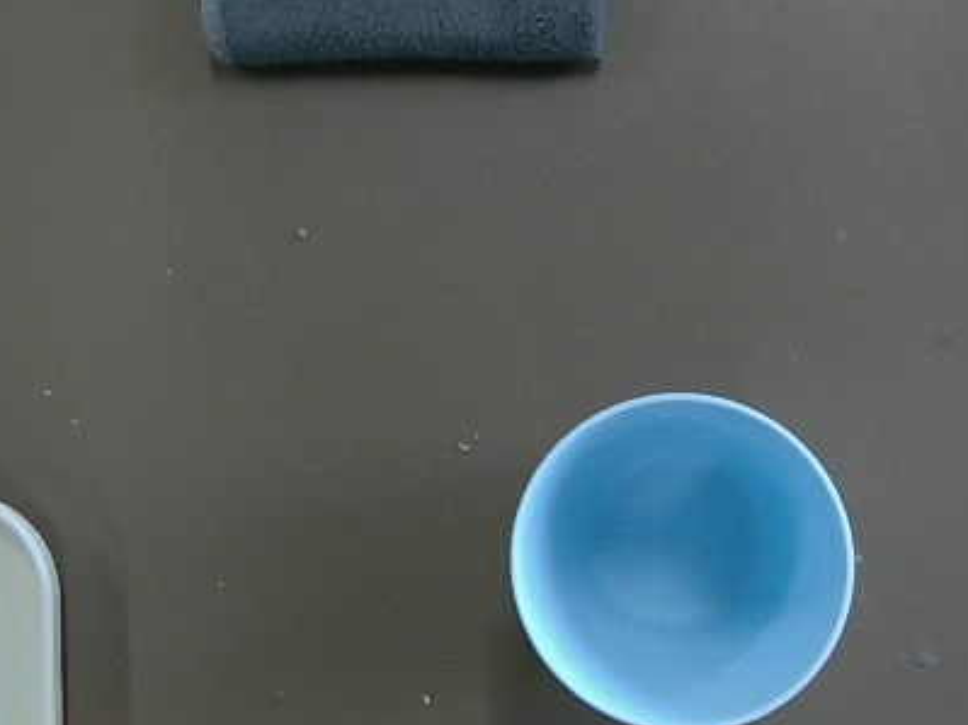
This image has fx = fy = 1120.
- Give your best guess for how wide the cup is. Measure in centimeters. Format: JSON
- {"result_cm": 7.7}
